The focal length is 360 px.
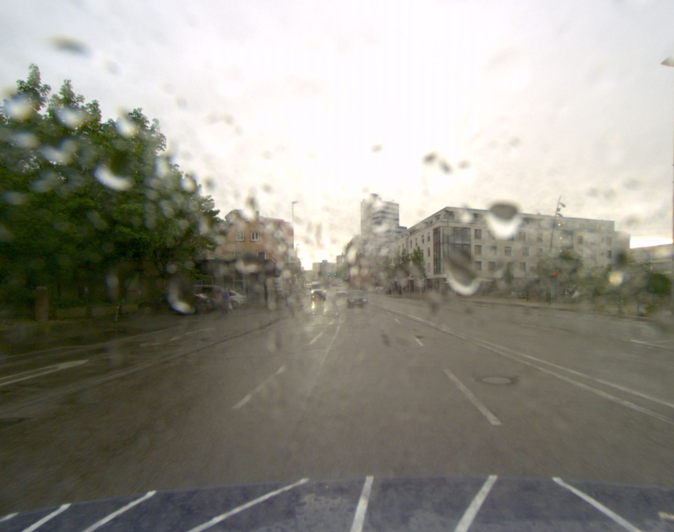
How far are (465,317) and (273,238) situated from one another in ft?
124

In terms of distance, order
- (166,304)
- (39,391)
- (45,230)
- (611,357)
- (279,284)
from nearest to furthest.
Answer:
(39,391)
(611,357)
(45,230)
(166,304)
(279,284)

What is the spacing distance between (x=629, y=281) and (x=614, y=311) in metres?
21.2

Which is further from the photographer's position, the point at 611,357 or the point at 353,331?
the point at 353,331

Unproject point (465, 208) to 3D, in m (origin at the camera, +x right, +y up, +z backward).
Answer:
(24.81, 10.93, -68.15)

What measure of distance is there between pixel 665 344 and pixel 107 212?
25246 millimetres

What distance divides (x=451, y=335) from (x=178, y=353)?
8719 millimetres

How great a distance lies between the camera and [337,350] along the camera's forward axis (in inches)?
401

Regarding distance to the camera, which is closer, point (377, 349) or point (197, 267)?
point (377, 349)

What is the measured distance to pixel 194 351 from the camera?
1105 centimetres

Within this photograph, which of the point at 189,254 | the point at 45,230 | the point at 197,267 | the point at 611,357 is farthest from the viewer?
the point at 197,267

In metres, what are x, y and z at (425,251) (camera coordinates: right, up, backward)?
(18.81, 2.94, -75.44)

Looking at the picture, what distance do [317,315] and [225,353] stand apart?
12675 mm

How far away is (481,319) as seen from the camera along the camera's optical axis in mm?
17337

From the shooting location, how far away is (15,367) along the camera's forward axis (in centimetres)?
905

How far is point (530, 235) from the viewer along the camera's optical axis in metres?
70.8

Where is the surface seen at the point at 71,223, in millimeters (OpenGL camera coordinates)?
(-11680, 1824, -17666)

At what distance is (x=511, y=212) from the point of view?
71240mm

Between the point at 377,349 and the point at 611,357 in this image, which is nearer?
the point at 611,357

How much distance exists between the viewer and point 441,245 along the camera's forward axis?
65425mm

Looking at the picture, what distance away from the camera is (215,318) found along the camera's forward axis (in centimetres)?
2139

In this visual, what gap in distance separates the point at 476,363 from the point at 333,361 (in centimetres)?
330

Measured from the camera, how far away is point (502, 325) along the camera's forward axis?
48.7ft
